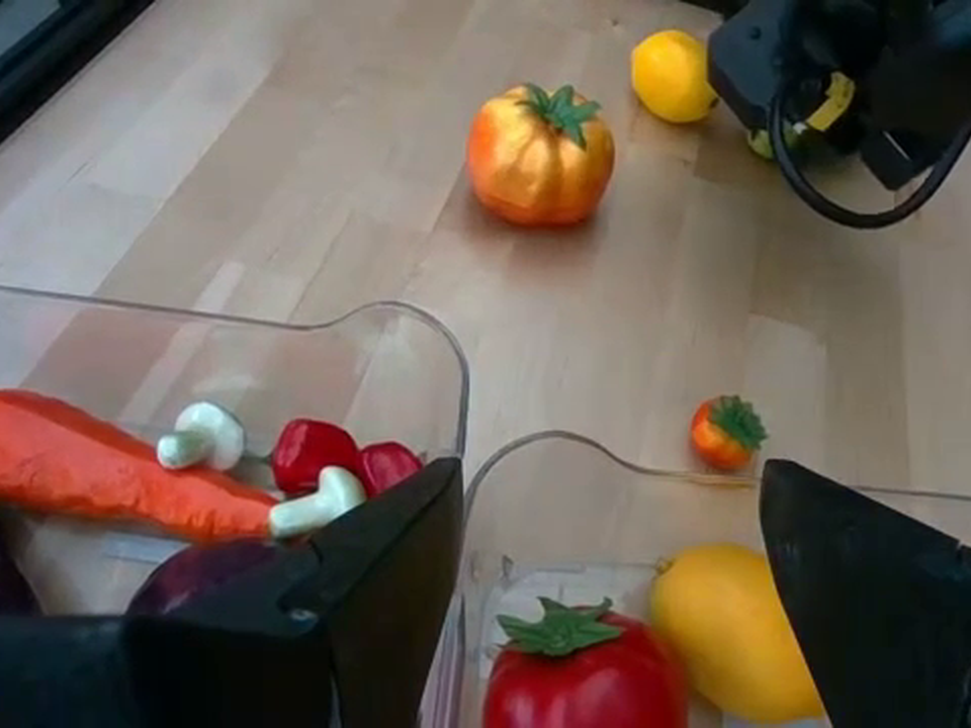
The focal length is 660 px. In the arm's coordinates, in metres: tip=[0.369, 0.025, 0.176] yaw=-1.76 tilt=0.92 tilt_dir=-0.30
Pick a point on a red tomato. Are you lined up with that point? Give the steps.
Red tomato: pixel (585, 668)
Where the gripper would land if lowered straight down: (541, 630)
Offset right in the picture ≈ 0.013 m
Offset up in the picture ≈ -0.013 m
Picture right, in the arm's axes = (cos(yaw), sin(yaw)) = (cos(-1.76), sin(-1.76)) = (-0.188, -0.982)
Picture up, in the arm's axes = (-sin(yaw), cos(yaw)) = (0.982, -0.188)
Move = offset right × picture right + offset up × picture up = 0.013 × (-0.188, -0.982) + (-0.013) × (0.982, -0.188) = (-0.015, -0.010) m
New position = tip + move = (0.369, 0.025) + (-0.015, -0.010) = (0.354, 0.015) m
Length of the move = √((-0.015)² + (-0.010)²) = 0.018 m
Lined up (within 0.02 m)? 0.018 < 0.02, so yes
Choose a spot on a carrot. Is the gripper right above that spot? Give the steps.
Carrot: pixel (92, 470)
Where the gripper would land if lowered straight down: (541, 630)
Offset right in the picture ≈ -0.170 m
Offset up in the picture ≈ 0.056 m
Picture right, in the arm's axes = (cos(yaw), sin(yaw)) = (cos(-1.76), sin(-1.76)) = (-0.188, -0.982)
Picture up, in the arm's axes = (-sin(yaw), cos(yaw)) = (0.982, -0.188)
Move = offset right × picture right + offset up × picture up = -0.170 × (-0.188, -0.982) + 0.056 × (0.982, -0.188) = (0.087, 0.156) m
New position = tip + move = (0.369, 0.025) + (0.087, 0.156) = (0.456, 0.181) m
Length of the move = √(0.087² + 0.156²) = 0.179 m
Lined up (within 0.02 m)? 0.179 ≥ 0.02, so no
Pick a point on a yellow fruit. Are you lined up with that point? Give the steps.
Yellow fruit: pixel (735, 627)
Where the gripper would land if lowered straight down: (541, 630)
Offset right in the picture ≈ 0.071 m
Offset up in the picture ≈ 0.005 m
Picture right, in the arm's axes = (cos(yaw), sin(yaw)) = (cos(-1.76), sin(-1.76)) = (-0.188, -0.982)
Picture up, in the arm's axes = (-sin(yaw), cos(yaw)) = (0.982, -0.188)
Move = offset right × picture right + offset up × picture up = 0.071 × (-0.188, -0.982) + 0.005 × (0.982, -0.188) = (-0.008, -0.071) m
New position = tip + move = (0.369, 0.025) + (-0.008, -0.071) = (0.361, -0.046) m
Length of the move = √((-0.008)² + (-0.071)²) = 0.071 m
Lined up (within 0.02 m)? 0.071 ≥ 0.02, so no
